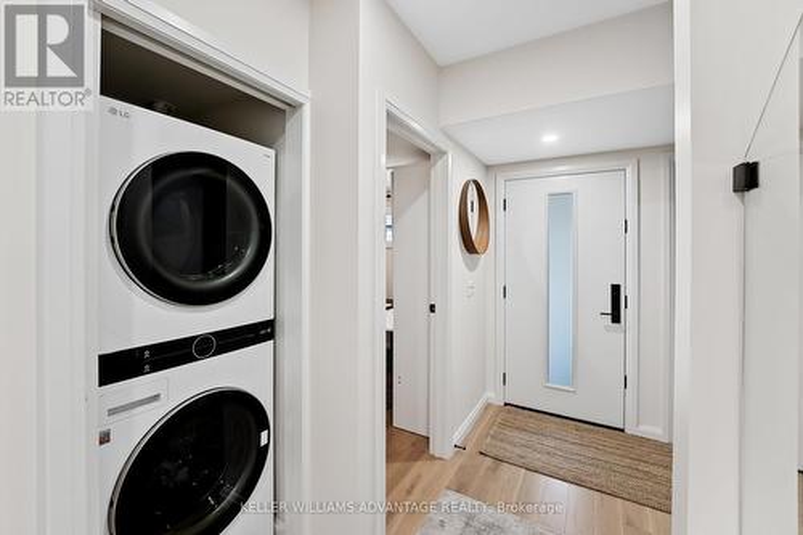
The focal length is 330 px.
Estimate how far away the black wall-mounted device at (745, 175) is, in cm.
76.5
